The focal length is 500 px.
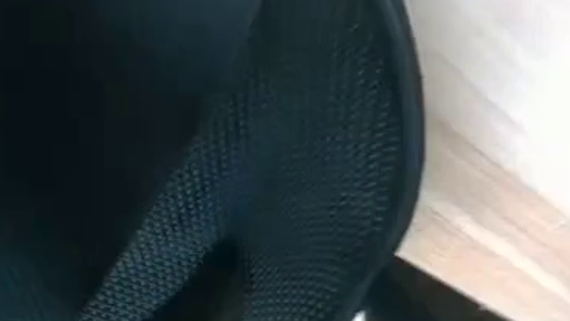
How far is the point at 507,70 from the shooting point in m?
0.085

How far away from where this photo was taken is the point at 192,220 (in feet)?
0.338

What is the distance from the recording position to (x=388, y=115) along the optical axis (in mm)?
91

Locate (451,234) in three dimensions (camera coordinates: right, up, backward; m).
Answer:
(0.033, -0.015, -0.103)

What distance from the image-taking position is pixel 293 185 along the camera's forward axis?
10.0cm

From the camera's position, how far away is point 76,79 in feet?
0.276

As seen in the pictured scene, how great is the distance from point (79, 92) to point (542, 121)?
0.081 m

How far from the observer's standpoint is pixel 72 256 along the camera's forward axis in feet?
0.331

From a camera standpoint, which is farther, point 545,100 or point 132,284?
point 132,284

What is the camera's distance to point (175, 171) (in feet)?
0.324

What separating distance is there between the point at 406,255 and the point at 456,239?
10mm

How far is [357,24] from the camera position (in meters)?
0.084

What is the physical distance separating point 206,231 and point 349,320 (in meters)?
0.037

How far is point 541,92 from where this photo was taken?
0.286ft

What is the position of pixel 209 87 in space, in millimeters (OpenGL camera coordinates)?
(-14, 13, -91)

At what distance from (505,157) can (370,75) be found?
0.030 m

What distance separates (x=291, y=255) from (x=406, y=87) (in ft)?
0.136

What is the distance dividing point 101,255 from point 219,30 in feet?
0.175

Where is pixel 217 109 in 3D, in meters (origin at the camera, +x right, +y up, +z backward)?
(-0.013, 0.009, -0.094)
